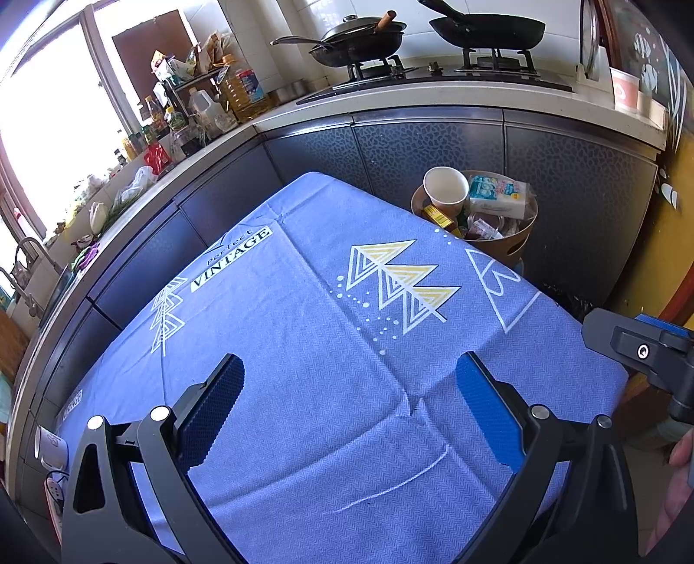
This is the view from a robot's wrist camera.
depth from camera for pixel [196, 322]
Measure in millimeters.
~328 millimeters

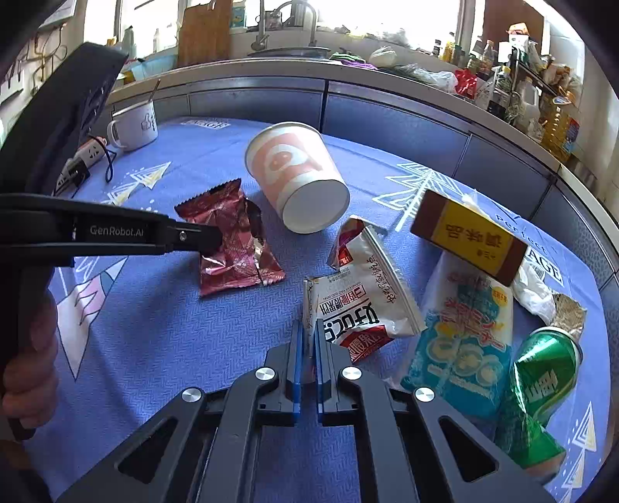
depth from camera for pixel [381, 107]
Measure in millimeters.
~441 millimeters

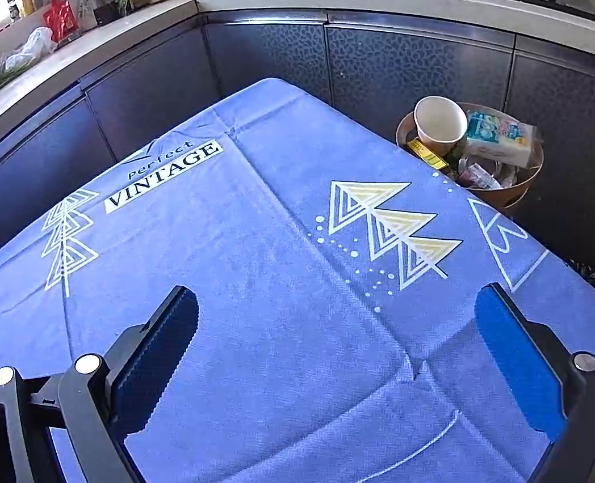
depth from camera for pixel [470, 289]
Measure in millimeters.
~249 millimeters

